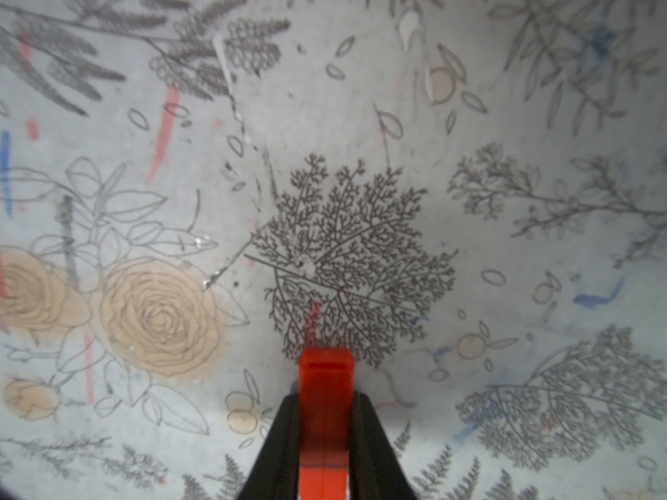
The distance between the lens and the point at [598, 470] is 11.0 cm.
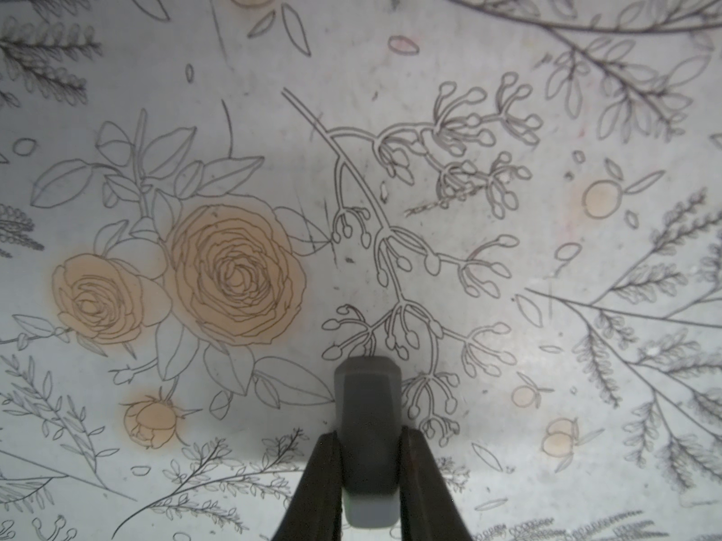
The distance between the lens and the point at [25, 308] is 8.5 cm.
